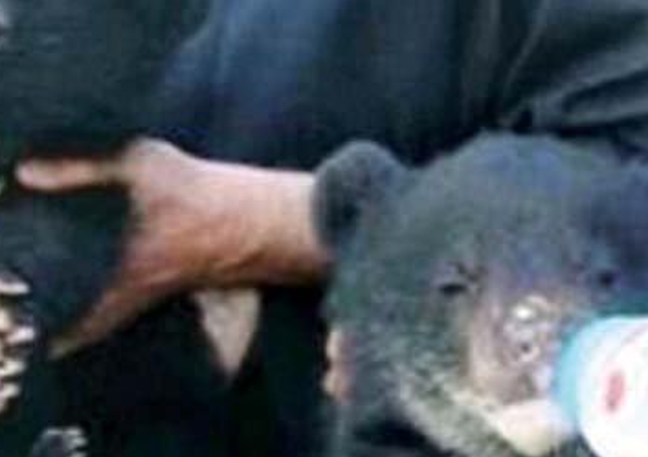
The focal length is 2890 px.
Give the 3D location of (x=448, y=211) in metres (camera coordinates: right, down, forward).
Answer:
(0.05, -0.01, 1.05)

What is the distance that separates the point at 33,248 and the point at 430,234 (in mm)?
191

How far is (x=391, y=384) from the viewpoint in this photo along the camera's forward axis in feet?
3.50

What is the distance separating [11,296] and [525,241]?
0.25 metres

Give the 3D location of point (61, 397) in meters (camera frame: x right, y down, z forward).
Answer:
(-0.11, 0.07, 1.20)

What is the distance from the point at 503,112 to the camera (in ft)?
3.69

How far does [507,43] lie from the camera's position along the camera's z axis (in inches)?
44.4

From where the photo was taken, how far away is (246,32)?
3.72 feet

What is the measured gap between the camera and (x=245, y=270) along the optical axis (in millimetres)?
1153

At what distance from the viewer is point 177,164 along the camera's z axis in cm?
114

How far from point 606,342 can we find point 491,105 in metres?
0.23

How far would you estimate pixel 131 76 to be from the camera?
45.0 inches

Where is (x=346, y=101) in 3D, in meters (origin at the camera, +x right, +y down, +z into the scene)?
(0.01, -0.05, 1.13)

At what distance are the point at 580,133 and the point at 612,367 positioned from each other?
0.82 ft

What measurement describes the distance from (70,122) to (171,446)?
0.50ft

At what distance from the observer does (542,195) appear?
104cm

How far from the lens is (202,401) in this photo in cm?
120

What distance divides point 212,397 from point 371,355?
5.7 inches
